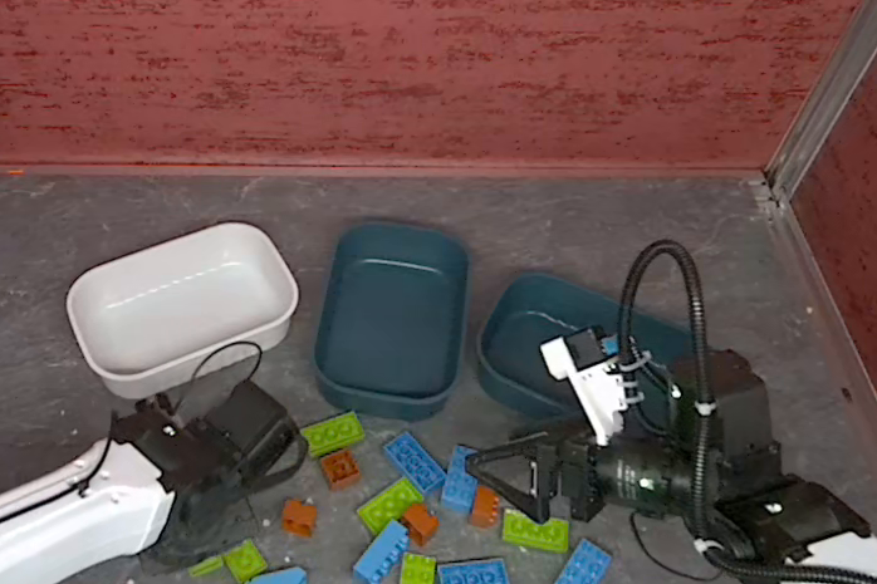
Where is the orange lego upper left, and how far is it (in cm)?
(341, 469), 95.7 cm
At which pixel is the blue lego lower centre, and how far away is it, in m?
(460, 582), 0.871 m
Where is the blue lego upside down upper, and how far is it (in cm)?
(429, 474), 94.6 cm
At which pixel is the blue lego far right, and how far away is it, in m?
(584, 574), 0.876 m
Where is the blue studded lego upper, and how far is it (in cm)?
(456, 495), 92.9 cm
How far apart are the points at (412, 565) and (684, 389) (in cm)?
35.7
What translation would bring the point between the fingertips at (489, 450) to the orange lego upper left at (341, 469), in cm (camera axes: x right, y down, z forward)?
-12.4, 5.4, 16.4
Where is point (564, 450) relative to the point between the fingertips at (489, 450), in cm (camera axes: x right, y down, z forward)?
4.1, -1.8, -8.8
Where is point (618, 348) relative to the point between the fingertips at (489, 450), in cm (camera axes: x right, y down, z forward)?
8.7, -9.6, -7.6
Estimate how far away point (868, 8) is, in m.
1.071
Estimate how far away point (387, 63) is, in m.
1.143
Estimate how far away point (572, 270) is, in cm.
115.0
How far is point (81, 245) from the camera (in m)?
1.169
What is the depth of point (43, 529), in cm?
51.6
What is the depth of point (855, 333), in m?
1.142
